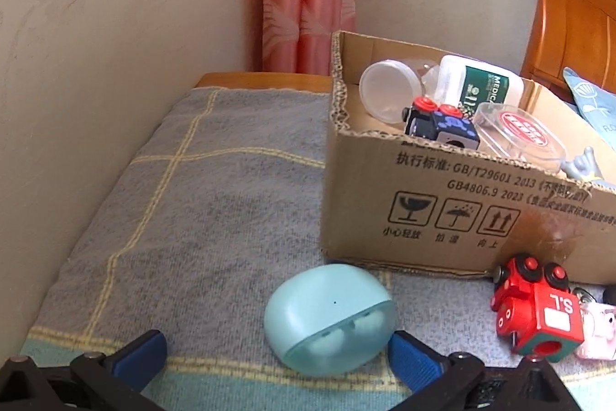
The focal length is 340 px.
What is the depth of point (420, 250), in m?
0.166
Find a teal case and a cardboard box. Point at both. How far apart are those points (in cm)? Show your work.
Teal case: at (331, 318), depth: about 13.1 cm
Cardboard box: at (404, 201), depth: about 14.4 cm
Offset across the image: about 6.0 cm
Depth offset = 14.4 - 13.1 = 1.3 cm
Straight-line distance = sqrt(offset across the image^2 + depth offset^2) = sqrt(6.0^2 + 1.3^2) = 6.1 cm
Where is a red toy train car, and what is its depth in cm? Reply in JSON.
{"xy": [533, 302], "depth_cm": 13.6}
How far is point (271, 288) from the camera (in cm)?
17.1
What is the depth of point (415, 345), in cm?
12.0
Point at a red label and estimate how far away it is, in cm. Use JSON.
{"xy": [521, 126], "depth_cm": 19.6}
